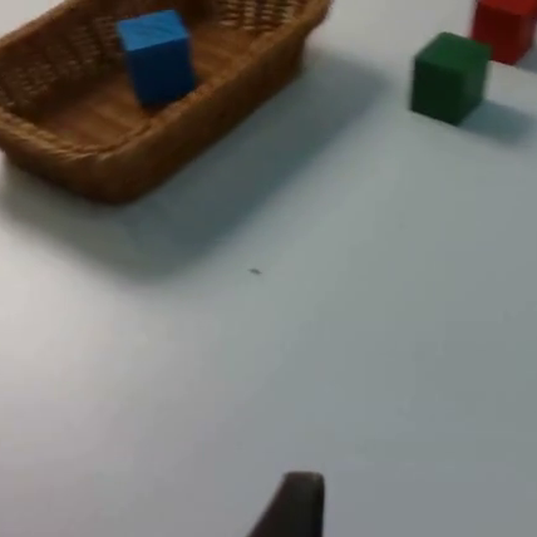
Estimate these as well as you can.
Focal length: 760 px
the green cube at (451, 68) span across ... 6 cm
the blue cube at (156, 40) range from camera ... 62 cm
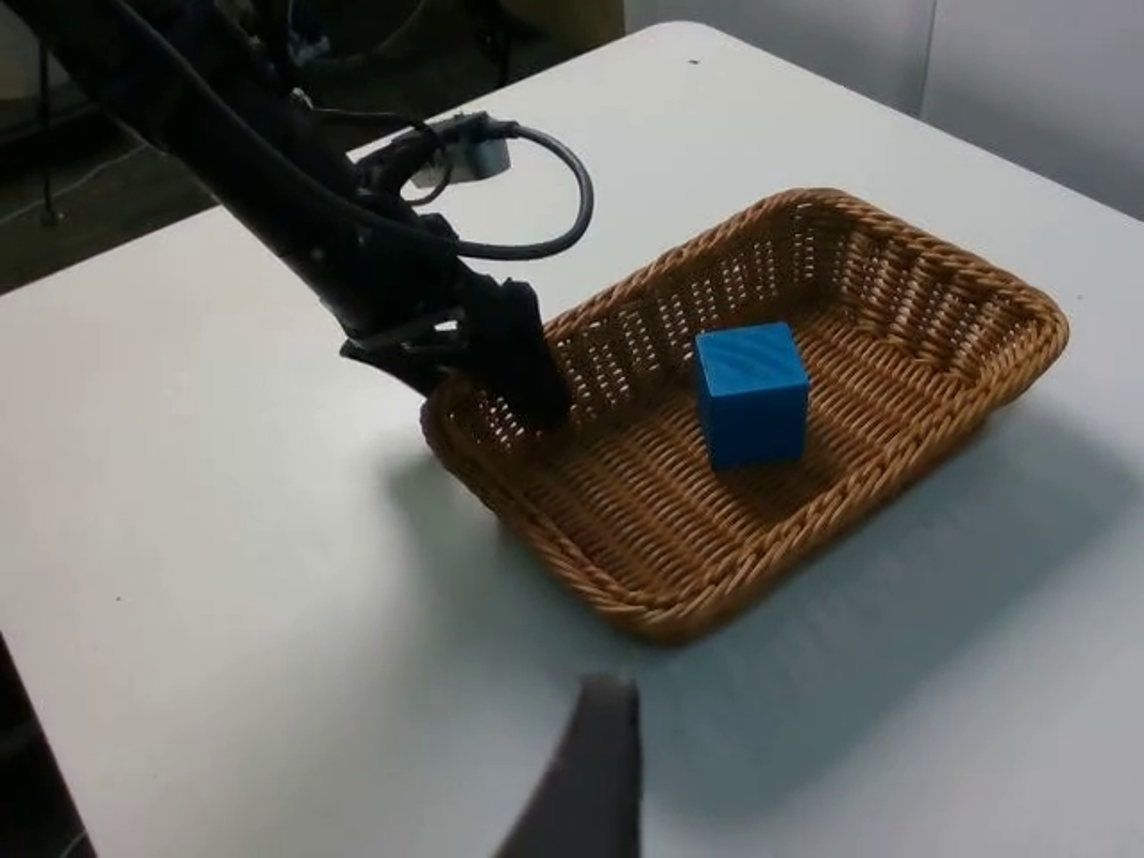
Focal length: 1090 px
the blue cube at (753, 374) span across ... 5 cm
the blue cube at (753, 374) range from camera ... 54 cm
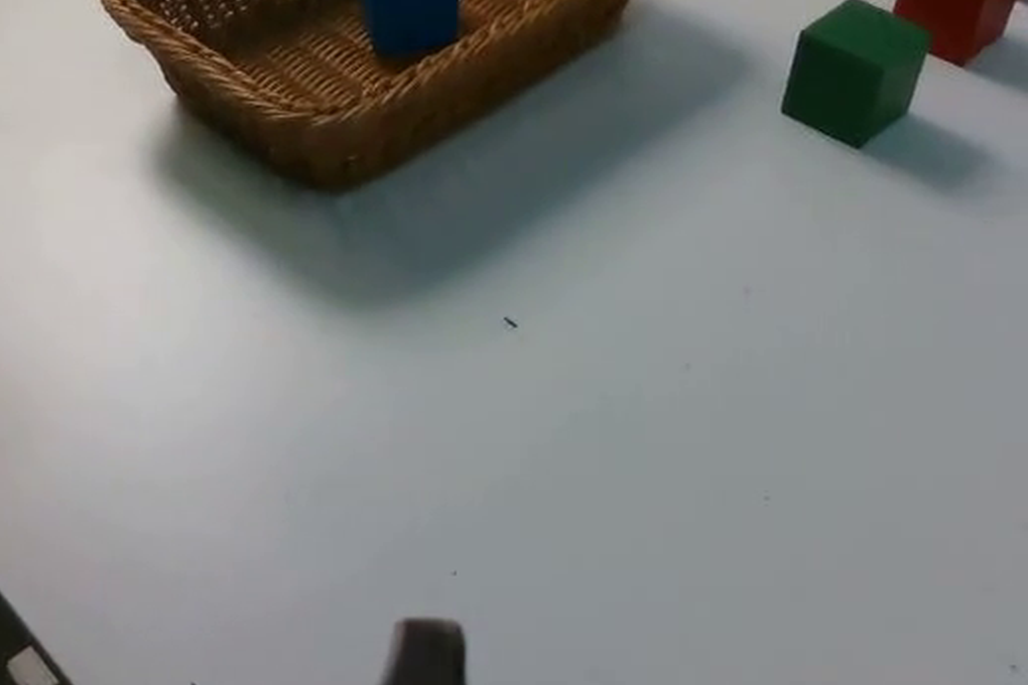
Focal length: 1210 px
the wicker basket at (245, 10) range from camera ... 71 cm
